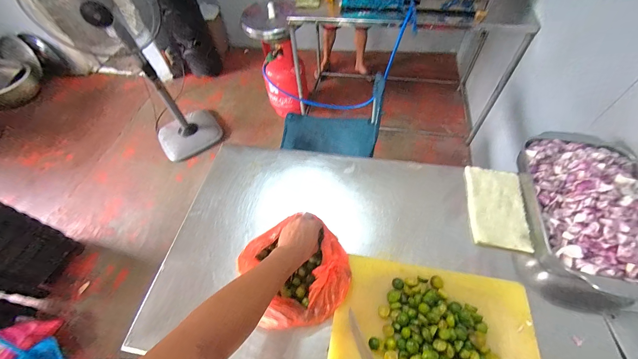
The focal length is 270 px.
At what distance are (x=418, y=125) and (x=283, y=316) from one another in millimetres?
1668

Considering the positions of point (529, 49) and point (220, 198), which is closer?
point (220, 198)

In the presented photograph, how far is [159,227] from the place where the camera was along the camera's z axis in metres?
1.692

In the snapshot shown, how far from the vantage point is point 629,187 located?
2.012 ft

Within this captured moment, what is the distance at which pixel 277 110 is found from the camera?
201.8 centimetres

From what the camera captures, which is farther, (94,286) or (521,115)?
(94,286)

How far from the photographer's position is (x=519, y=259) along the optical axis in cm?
69.9

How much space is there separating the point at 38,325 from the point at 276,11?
2059 millimetres

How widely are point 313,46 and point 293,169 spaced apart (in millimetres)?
1504

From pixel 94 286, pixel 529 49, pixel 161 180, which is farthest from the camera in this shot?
pixel 161 180

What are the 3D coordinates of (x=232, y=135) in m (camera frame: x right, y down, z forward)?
(-0.644, -0.325, 2.033)

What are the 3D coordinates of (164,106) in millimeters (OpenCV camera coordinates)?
(-1164, -551, 2067)

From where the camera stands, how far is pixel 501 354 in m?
0.536

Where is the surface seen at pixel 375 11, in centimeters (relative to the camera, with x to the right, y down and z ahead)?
(27.2, -81.0, 132.2)

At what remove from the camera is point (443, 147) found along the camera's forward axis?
179.4cm

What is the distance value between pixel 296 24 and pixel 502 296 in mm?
1461

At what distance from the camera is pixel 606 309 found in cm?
58.3

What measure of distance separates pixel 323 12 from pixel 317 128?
23.40 inches

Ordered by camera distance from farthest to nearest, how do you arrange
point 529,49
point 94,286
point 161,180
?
point 161,180 → point 94,286 → point 529,49

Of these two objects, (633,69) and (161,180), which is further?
(161,180)

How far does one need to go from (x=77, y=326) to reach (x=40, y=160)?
1329 millimetres

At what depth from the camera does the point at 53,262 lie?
159.3 cm

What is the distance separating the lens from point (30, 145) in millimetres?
2038
